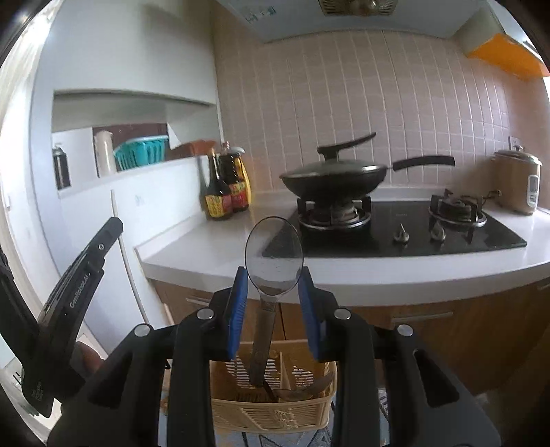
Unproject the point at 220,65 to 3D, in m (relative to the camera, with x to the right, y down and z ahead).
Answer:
(-0.259, -0.771, 0.794)

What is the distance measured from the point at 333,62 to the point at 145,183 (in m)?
0.841

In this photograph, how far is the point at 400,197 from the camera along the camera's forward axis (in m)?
0.749

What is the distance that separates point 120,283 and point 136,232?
15.1cm

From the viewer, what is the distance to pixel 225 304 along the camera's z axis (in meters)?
0.091

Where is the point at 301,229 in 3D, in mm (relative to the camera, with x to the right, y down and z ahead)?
(76, 15, 576)

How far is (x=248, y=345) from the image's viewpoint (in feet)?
0.643

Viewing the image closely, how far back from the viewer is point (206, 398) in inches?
1.74

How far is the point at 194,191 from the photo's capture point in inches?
29.57

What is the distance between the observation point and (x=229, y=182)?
800mm

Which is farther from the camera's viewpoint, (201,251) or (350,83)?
(350,83)

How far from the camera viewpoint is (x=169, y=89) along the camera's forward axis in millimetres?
572

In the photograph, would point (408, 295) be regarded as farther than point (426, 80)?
No

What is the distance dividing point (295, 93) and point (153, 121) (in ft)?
2.269

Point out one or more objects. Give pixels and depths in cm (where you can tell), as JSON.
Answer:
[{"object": "white counter", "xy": [213, 248], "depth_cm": 54.6}, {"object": "lidded black wok", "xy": [333, 175], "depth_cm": 45.6}, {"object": "rice cooker", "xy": [516, 182]}, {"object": "gas hob", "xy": [395, 234], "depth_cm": 41.9}, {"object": "metal spoon", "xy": [273, 254], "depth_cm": 13.4}, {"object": "beige slotted utensil basket", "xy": [275, 409]}]

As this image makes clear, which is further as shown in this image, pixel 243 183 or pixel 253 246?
pixel 243 183

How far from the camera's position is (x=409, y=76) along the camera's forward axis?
57.5cm

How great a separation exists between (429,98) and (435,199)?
18.83 inches
